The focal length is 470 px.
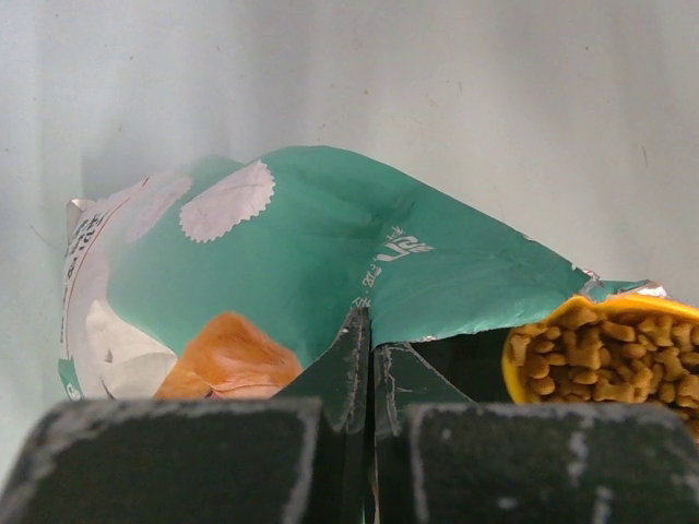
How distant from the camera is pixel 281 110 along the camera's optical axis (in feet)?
1.487

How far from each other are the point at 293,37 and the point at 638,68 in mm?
416

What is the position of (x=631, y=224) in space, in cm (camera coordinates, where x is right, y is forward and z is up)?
(32.2, 51.3, 4.3)

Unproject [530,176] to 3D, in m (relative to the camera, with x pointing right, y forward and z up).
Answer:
(0.196, 0.496, 0.093)

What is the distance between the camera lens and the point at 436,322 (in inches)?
4.53

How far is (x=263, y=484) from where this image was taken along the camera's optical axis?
0.104ft

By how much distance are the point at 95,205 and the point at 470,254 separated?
1.150ft

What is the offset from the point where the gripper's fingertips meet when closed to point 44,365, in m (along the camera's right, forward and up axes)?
(-0.249, 0.236, -0.063)

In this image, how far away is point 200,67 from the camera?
0.445 m

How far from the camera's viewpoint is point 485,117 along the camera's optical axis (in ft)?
1.627

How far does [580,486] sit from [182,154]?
446 mm

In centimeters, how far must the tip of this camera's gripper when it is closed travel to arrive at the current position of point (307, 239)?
5.1

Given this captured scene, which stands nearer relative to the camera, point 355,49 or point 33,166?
point 33,166

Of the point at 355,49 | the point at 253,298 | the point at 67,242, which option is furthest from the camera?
the point at 355,49

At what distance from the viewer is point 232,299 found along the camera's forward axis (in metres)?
0.188

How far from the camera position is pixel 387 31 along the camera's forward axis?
488mm

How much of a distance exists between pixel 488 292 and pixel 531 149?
43.4cm

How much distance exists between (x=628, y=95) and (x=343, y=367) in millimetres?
598

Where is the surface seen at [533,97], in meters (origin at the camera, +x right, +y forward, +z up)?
(0.206, 0.512, 0.184)

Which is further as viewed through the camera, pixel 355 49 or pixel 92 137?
pixel 355 49

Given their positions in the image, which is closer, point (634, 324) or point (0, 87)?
point (634, 324)

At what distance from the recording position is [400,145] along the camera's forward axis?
47.2 cm

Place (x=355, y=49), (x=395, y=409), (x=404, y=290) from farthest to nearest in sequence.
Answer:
(x=355, y=49) > (x=404, y=290) > (x=395, y=409)

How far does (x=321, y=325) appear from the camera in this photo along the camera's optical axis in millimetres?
166

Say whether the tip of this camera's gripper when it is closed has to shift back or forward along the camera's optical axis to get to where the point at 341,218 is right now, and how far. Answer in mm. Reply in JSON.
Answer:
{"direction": "forward", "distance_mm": 34}

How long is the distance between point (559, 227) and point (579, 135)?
0.372ft

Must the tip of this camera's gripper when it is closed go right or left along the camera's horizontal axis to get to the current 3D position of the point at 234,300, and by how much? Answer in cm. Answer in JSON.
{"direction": "left", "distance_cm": 5.3}
